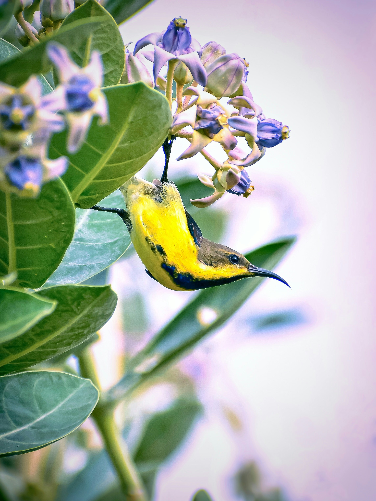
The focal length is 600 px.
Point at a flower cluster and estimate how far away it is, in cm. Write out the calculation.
Pixel: (209, 104)
Opposite edges: (162, 32), (253, 188)
Apparent size = √((253 − 162)² + (188 − 32)²) = 181 px
Physical size ≈ 6.7 cm
Distance = focal length × physical size / apparent size = 600 × 6.7 / 181 = 22.2 cm
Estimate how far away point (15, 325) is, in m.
0.18
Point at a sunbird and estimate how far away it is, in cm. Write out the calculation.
Pixel: (177, 240)
Opposite edges: (120, 189), (289, 285)
Apparent size = √((289 − 120)² + (285 − 189)²) = 194 px
Physical size ≈ 8.2 cm
Distance = focal length × physical size / apparent size = 600 × 8.2 / 194 = 25.4 cm
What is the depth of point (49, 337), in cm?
22.0
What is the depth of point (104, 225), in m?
0.29
